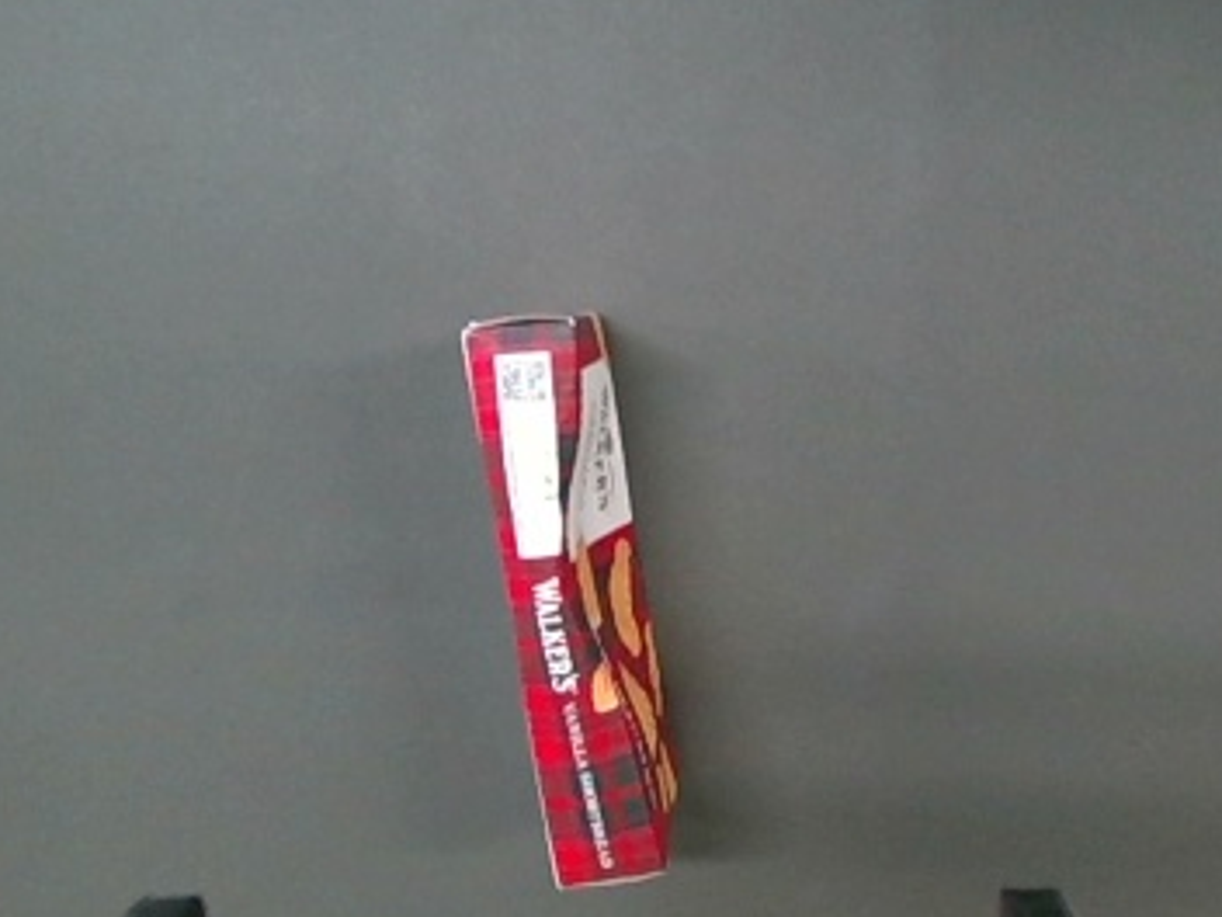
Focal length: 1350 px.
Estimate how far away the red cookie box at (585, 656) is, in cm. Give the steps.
Physical size ≈ 22.7 cm
Opposite edges: (529, 317), (623, 879)
Apparent size = √((623 - 529)² + (879 - 317)²) = 570 px
Distance from the camera = focal length × physical size / apparent size = 1350 × 22.7 / 570 = 53.8 cm
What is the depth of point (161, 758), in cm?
60.8
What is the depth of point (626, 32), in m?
0.56
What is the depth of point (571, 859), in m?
0.54
